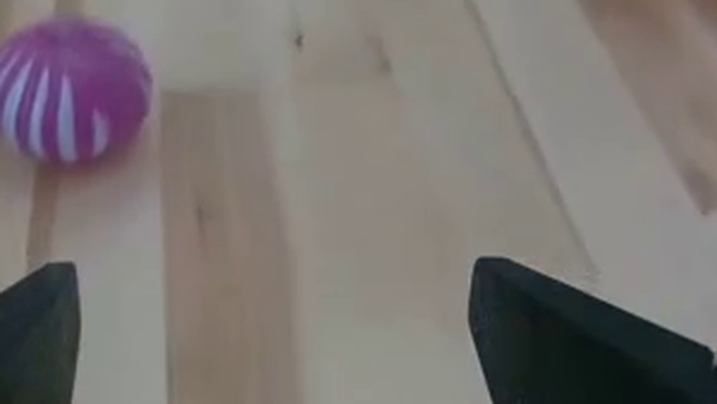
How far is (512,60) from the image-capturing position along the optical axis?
0.319 meters

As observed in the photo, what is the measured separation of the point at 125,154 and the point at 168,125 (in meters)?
0.020

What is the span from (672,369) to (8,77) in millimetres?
214

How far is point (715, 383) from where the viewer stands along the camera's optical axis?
0.076 metres

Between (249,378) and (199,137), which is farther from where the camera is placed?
(199,137)

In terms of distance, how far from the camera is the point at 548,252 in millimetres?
263

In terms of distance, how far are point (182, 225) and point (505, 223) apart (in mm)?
105

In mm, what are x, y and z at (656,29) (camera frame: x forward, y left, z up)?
(341, -118, 71)

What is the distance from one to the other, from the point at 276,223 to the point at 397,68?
90 mm

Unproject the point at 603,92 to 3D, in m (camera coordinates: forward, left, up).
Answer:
(0.314, -0.090, 0.042)

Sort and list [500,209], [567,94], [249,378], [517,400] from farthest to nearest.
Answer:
1. [567,94]
2. [500,209]
3. [249,378]
4. [517,400]

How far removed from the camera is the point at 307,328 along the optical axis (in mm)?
234

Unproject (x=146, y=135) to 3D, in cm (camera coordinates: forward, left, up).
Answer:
(27.3, 7.6, 2.4)

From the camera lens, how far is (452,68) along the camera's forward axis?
31.3cm

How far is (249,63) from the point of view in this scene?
30.1 cm

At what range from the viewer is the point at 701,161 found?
0.297 meters

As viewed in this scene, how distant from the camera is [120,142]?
0.252 meters

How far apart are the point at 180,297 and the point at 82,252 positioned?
0.036m

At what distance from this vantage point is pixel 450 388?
0.753ft

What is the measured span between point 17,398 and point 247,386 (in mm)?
148

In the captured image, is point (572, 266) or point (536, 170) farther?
point (536, 170)

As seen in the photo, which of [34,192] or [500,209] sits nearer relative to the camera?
[34,192]

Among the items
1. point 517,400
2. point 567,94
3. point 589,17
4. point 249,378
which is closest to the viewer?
point 517,400
